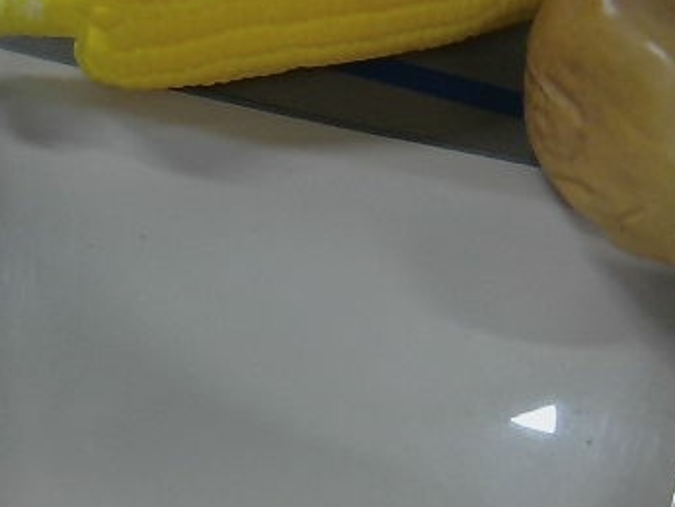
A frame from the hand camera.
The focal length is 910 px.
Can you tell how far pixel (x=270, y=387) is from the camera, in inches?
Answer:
8.5in
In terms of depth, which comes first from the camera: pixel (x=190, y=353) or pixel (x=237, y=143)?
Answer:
pixel (x=190, y=353)
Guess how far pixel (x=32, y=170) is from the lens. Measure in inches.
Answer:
9.2in
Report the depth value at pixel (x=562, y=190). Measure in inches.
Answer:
9.6in
